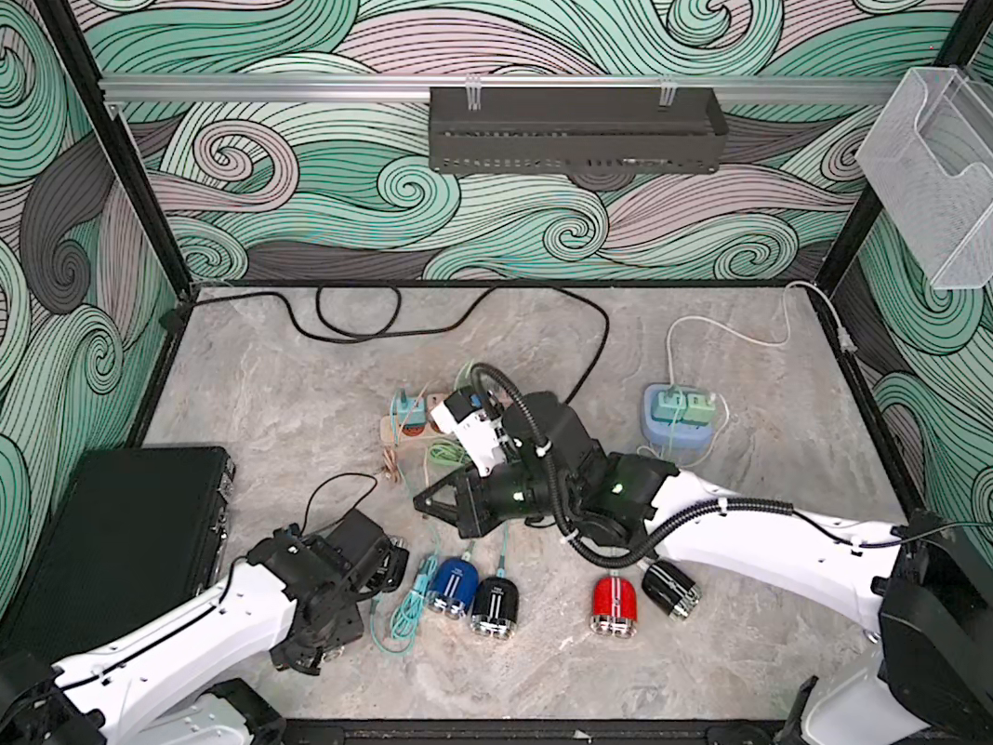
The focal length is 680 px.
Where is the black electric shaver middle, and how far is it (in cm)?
(496, 607), 83.5 cm
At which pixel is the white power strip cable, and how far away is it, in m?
(849, 343), 1.189 m
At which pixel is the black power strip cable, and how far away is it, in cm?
(363, 312), 120.3 cm
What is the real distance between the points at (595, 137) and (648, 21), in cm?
16.3
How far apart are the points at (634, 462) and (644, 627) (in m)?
0.35
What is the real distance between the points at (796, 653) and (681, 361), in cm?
45.6
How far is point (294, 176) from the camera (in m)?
1.11
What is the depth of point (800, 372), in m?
1.11
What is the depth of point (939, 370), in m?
0.98
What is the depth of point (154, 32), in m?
0.93
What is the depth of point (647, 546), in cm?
55.3
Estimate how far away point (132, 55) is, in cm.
95.1
